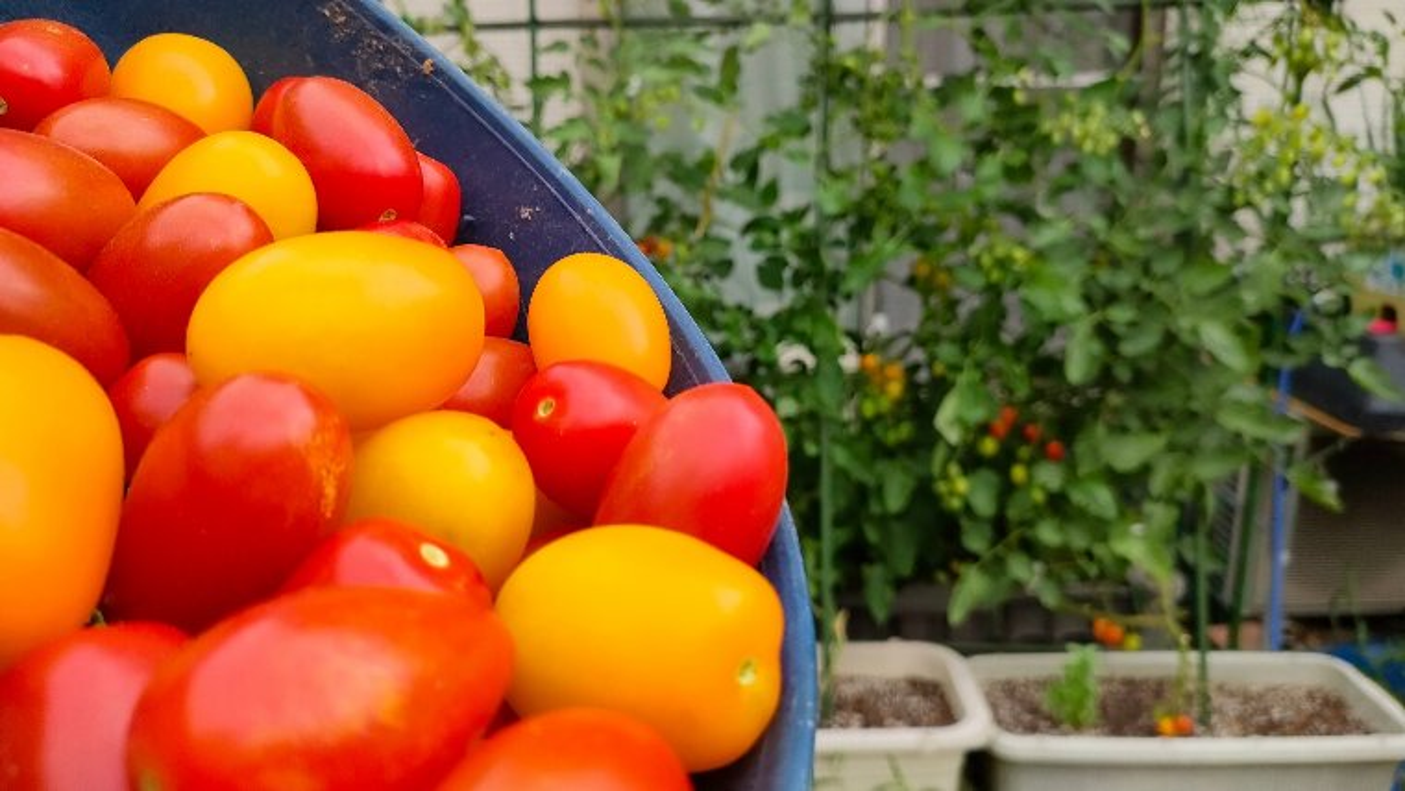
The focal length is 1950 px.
Along the camera's viewing axis, the red cherry tomato at (228, 501) is 24.3 cm out.
Along the camera's viewing axis, the yellow cherry tomato at (344, 320) is 27.3 cm out.
Along the camera's viewing axis, the spot at pixel (302, 544) is 24.9 cm out.
Along the camera's viewing axis, the spot at pixel (555, 599) is 25.0 cm out.
Along the camera's viewing axis, the spot at pixel (222, 523) is 24.4 cm out.
